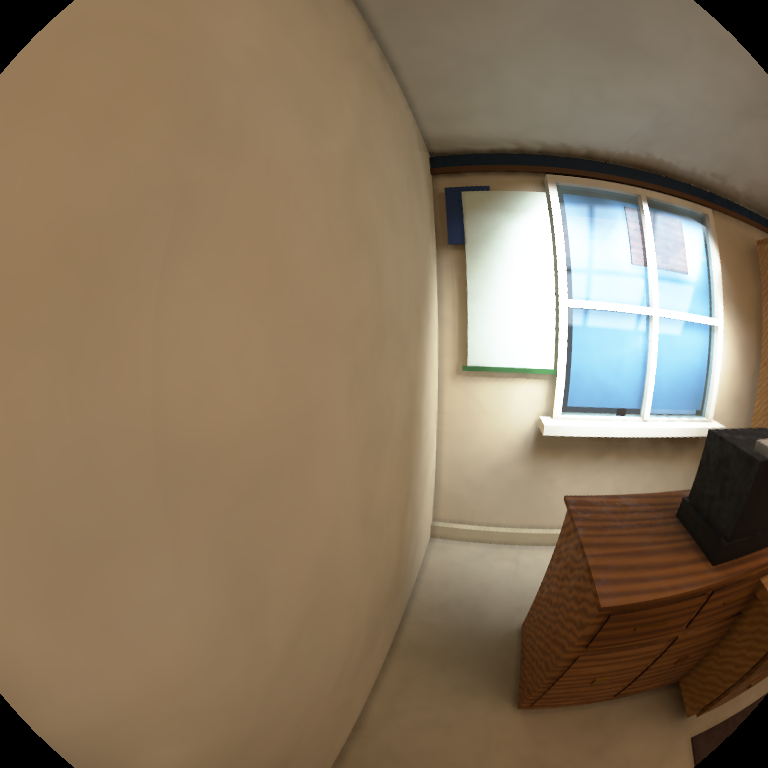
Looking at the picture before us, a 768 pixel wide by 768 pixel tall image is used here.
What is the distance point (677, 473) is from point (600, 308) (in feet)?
4.518

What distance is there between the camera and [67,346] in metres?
0.124

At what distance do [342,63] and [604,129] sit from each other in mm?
1443

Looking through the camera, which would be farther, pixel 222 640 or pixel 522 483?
pixel 522 483

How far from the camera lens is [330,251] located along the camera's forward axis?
1.601 ft

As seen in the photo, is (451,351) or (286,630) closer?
(286,630)

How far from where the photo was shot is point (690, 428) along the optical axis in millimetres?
1104

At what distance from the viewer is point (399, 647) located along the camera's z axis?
3.459ft

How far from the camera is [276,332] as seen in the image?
371 millimetres

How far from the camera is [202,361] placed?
0.258m

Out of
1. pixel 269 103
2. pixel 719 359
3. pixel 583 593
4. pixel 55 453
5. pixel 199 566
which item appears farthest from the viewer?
pixel 719 359

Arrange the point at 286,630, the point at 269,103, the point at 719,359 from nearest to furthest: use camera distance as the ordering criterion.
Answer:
the point at 269,103, the point at 286,630, the point at 719,359

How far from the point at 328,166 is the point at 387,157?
0.445 metres

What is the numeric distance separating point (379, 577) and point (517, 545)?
4.605ft

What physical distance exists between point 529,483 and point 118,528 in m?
1.997

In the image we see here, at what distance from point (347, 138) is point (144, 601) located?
828mm

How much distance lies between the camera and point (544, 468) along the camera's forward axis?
5.396 ft

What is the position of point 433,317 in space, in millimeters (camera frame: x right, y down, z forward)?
(265, -356, 1549)

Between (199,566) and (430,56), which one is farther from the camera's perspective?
(430,56)

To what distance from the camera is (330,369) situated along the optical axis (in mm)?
518

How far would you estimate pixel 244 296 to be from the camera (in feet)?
1.010

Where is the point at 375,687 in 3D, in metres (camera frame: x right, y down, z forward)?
(-0.038, 1.342, 0.822)

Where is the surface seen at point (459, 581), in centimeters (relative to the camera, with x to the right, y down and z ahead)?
(45.9, 120.0, 149.0)
